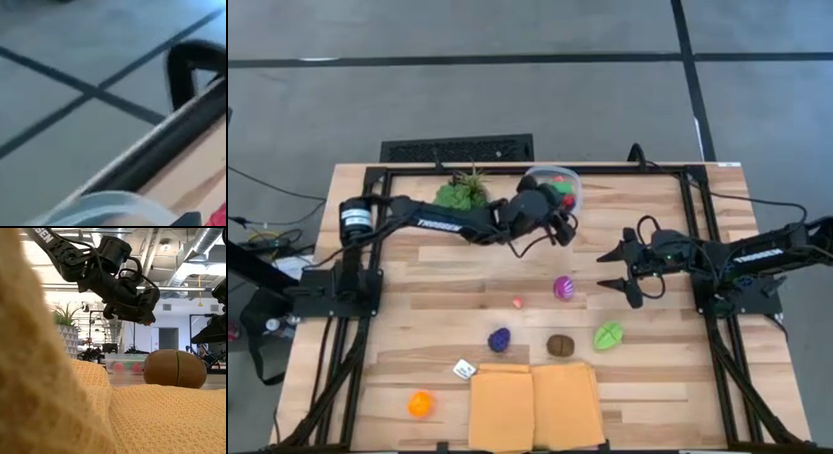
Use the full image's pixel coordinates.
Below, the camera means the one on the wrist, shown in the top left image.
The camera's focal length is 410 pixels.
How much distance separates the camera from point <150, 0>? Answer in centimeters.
311.5 centimeters.

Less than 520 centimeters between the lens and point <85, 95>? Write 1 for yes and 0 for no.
1

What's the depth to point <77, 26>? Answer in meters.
2.958 meters.

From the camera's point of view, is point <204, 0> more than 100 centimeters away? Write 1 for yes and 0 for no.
1

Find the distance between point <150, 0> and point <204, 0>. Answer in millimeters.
412 millimeters.

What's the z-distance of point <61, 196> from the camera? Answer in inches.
61.9 inches.

